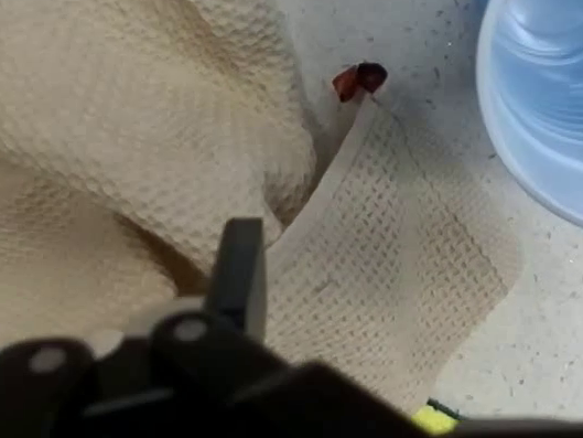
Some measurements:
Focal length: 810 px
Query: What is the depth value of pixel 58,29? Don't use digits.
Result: twenty-seven centimetres
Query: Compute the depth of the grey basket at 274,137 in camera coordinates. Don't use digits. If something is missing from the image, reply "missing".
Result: missing
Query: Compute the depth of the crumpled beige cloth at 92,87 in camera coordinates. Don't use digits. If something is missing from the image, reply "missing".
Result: twenty-seven centimetres
